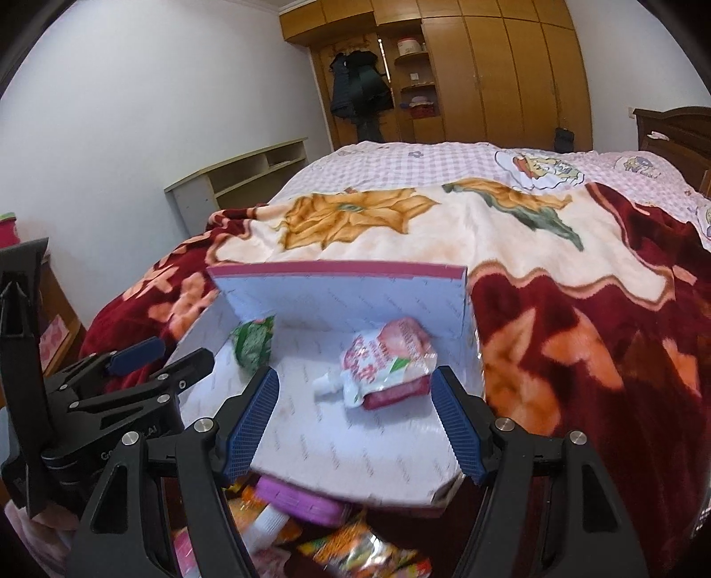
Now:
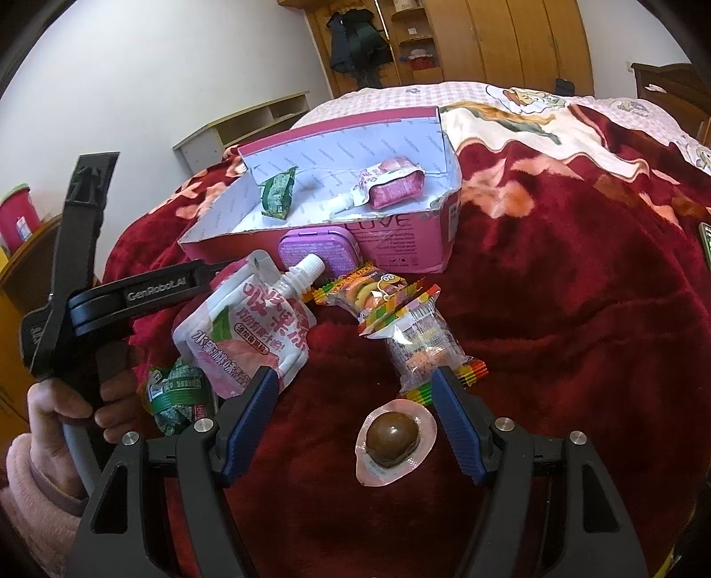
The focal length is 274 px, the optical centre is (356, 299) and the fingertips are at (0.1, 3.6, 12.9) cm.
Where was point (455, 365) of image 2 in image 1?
out of view
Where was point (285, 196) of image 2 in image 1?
[261, 355]
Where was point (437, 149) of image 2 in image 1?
[455, 314]
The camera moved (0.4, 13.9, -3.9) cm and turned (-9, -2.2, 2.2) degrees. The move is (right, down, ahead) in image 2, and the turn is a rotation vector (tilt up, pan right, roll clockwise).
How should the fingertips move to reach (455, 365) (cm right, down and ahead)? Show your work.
In image 1: out of view, so can't triangulate
Depth ≈ 12.8 cm
Right of the camera ≈ 4.9 cm
Down from the camera ≈ 3.3 cm
From the fingertips = (right, down, depth) - fingertips = (4.9, 3.3, 12.8) - (0.1, 3.6, 12.9) = (4.8, -0.3, -0.1) cm
Is that point where the fingertips would close? maybe
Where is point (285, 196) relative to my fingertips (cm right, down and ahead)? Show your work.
In image 1: (261, 355)
Lens distortion: too large to triangulate
Depth ≈ 29.8 cm
Right of the camera ≈ -8.4 cm
Down from the camera ≈ -12.1 cm
From the fingertips = (right, down, depth) - fingertips = (-8.4, -12.1, 29.8) - (0.1, 3.6, 12.9) = (-8.5, -15.7, 16.9) cm
Is that point where the fingertips would close? no
